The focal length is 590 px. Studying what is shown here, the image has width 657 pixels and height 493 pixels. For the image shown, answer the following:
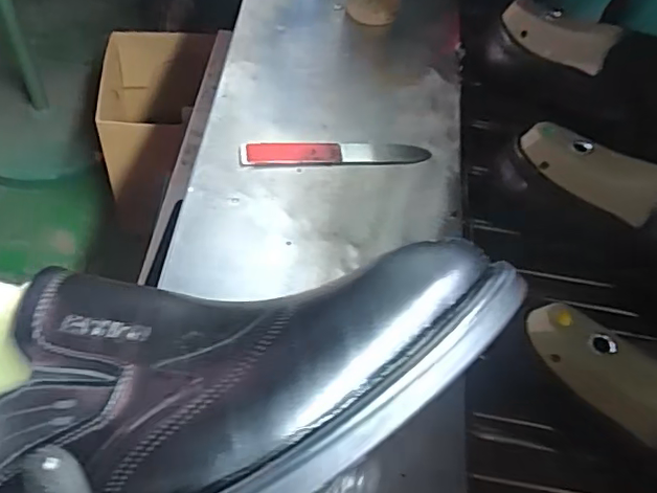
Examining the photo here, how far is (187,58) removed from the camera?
117.7 cm

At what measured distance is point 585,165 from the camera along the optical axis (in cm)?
50.4

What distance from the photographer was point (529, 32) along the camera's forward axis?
1.995 ft

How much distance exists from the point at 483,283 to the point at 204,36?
1.081 meters

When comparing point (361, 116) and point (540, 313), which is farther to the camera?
point (361, 116)

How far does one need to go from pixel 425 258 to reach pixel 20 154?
1399 mm

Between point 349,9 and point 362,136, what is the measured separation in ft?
0.565

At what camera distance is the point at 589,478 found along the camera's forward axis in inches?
17.63

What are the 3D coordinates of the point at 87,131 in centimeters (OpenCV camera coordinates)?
(-57.5, -27.5, 133.8)

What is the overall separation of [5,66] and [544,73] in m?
1.379

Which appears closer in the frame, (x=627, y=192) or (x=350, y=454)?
(x=350, y=454)

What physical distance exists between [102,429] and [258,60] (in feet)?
1.560

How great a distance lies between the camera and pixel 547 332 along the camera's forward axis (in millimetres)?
417

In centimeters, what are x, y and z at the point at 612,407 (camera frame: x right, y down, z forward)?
(17.8, 10.4, 40.1)

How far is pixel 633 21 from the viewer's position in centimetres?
68.1

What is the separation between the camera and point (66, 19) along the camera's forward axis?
1687mm

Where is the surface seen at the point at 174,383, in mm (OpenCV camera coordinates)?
(-51, 45, 186)

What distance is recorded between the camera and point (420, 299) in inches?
7.75

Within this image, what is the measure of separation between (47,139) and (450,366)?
1.405m

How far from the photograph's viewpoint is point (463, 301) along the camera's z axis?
0.196 meters

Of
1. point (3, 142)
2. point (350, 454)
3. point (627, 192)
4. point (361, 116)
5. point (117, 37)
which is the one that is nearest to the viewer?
point (350, 454)

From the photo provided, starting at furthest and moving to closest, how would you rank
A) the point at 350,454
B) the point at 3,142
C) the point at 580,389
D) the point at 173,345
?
the point at 3,142
the point at 580,389
the point at 173,345
the point at 350,454

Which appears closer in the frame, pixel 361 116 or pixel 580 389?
pixel 580 389
